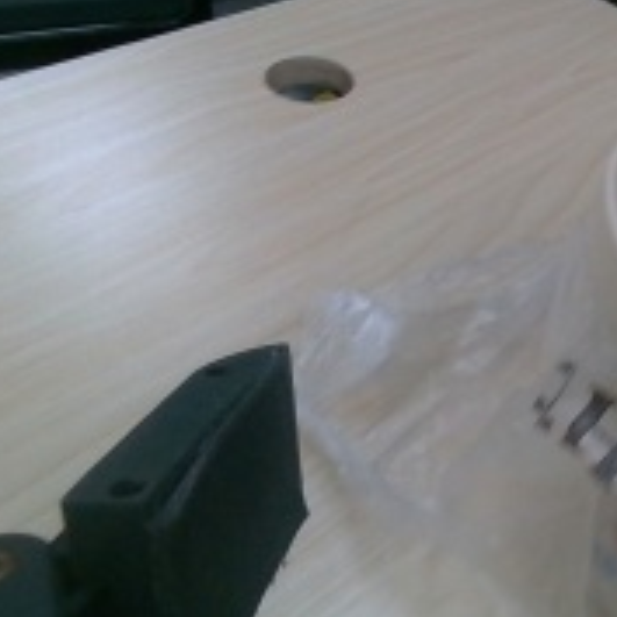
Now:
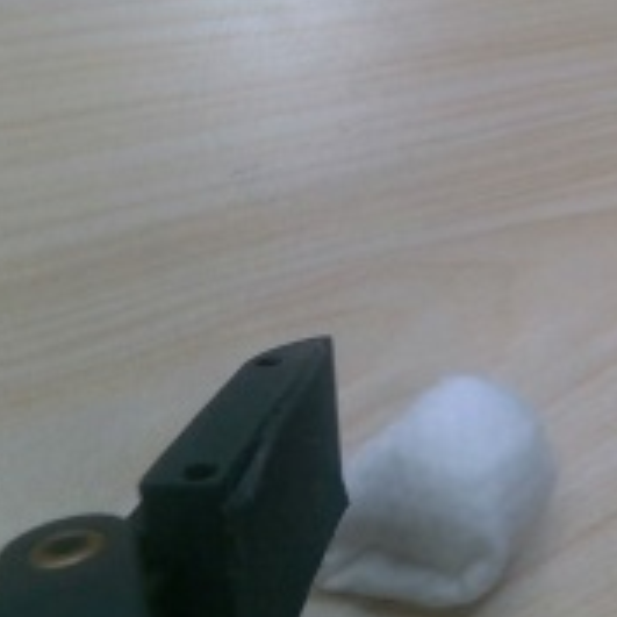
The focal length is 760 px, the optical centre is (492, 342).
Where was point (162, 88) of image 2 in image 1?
out of view
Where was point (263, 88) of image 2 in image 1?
out of view
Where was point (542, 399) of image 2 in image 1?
out of view
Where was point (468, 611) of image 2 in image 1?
out of view
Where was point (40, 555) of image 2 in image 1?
on the gripper
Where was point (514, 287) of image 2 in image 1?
out of view
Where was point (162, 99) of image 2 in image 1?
out of view
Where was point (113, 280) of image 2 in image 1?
out of view
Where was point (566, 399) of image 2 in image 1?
out of view
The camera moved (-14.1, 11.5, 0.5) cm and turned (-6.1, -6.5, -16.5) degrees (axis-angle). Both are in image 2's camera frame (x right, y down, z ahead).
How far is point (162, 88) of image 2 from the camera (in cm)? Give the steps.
In image 1: out of view, so can't triangulate
Depth ≈ 18.7 cm
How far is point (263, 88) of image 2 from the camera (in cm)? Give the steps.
In image 1: out of view, so can't triangulate
Depth ≈ 19.5 cm
